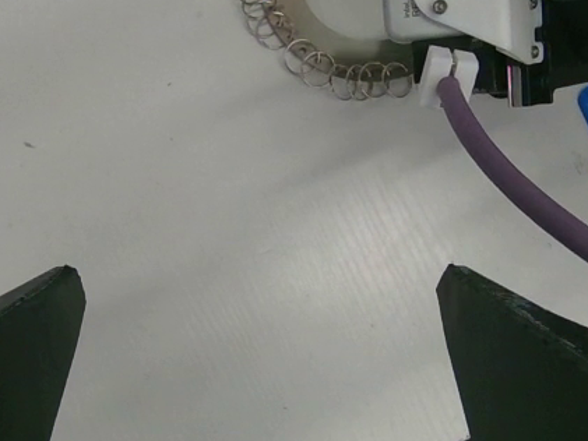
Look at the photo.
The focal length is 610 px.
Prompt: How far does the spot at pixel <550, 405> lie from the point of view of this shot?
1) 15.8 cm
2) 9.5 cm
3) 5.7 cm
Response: 2

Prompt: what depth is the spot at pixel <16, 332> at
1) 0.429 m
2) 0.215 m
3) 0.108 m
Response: 3

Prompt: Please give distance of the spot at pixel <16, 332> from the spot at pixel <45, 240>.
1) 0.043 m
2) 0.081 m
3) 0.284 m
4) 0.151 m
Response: 3

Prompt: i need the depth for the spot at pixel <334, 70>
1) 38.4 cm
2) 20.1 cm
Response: 1

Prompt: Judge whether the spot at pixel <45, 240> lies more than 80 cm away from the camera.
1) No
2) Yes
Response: 1

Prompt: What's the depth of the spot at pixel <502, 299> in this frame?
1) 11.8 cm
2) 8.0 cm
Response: 1

